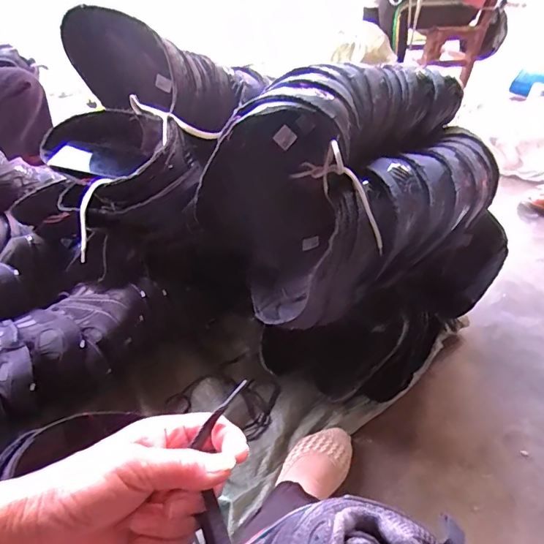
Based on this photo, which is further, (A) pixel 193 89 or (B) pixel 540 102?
(B) pixel 540 102

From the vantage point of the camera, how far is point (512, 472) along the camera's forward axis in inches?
29.41

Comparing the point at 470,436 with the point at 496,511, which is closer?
the point at 496,511

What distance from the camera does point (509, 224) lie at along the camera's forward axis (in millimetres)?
1305

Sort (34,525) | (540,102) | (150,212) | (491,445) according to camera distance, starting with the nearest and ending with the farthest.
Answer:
(34,525)
(150,212)
(491,445)
(540,102)

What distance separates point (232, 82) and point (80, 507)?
65.7cm

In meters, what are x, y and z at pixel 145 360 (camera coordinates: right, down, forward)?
(-0.228, 0.161, 0.802)

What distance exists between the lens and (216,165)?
2.001 feet

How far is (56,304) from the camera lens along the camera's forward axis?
0.805 meters

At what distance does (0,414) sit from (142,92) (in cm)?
57.5

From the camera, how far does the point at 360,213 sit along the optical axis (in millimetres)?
611

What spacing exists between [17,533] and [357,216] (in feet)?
1.646

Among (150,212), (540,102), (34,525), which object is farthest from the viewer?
(540,102)

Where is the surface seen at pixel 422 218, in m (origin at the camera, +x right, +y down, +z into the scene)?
(0.212, -0.075, 0.625)

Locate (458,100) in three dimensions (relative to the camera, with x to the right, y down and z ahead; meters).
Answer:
(0.302, -0.278, 0.719)

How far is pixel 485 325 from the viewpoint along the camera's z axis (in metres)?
0.983

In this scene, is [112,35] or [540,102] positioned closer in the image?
[112,35]

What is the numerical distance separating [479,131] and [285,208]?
3.495 feet

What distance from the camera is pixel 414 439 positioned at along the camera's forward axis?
78.7 cm

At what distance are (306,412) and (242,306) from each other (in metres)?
0.237

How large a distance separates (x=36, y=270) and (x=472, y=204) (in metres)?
0.765

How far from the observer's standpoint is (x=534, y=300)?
3.457ft

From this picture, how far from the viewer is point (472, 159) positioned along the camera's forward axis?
26.42 inches
